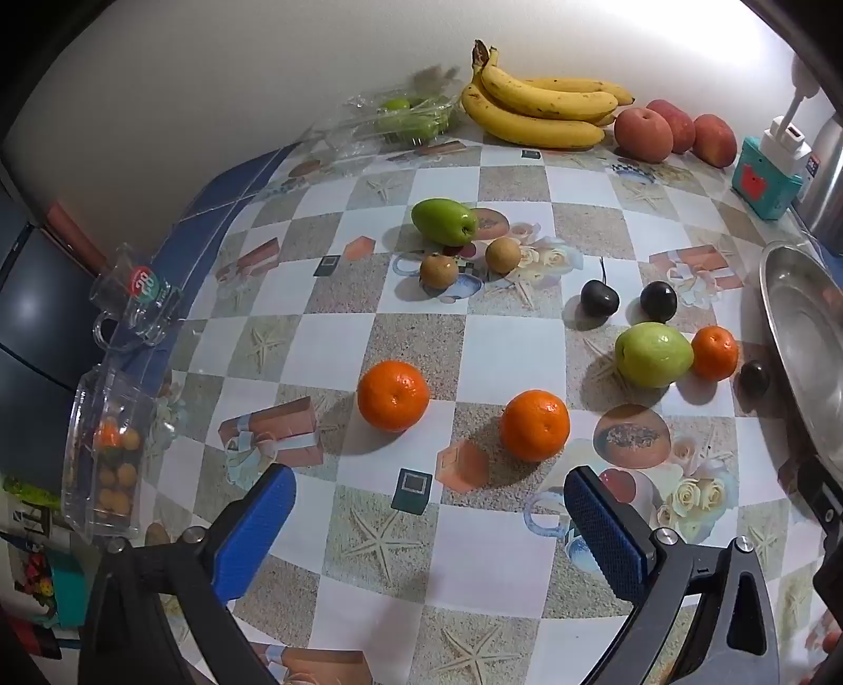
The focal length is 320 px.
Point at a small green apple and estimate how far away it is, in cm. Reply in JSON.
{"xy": [651, 353], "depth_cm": 14.5}
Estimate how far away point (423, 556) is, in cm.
16.0
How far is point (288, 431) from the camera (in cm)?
20.8
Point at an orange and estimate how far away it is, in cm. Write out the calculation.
Position in the image: (533, 422)
Edges: (518, 458), (551, 393)
Apparent span = √((551 − 518)² + (458 − 393)²) = 73 px
Real span ≈ 3.6 cm
Distance = focal length × real span ÷ apparent span = 320 × 3.6 ÷ 73 = 15.8 cm
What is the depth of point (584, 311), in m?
0.199
